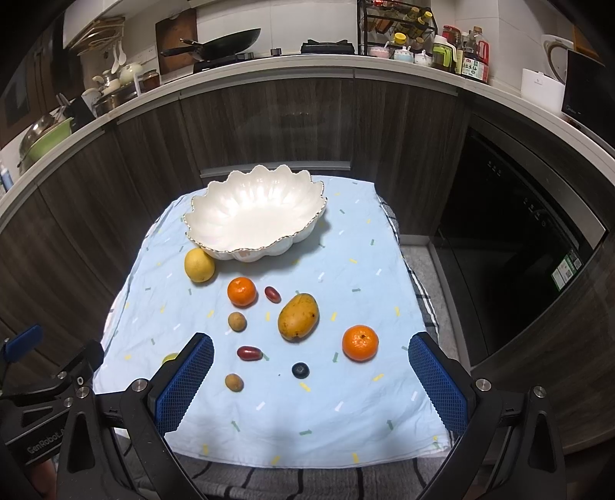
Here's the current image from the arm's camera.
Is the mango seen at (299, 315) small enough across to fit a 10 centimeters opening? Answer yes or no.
yes

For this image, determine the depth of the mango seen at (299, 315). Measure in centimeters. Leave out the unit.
30.6

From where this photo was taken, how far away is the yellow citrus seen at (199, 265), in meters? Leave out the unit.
0.361

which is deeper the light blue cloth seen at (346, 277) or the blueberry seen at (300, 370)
light blue cloth

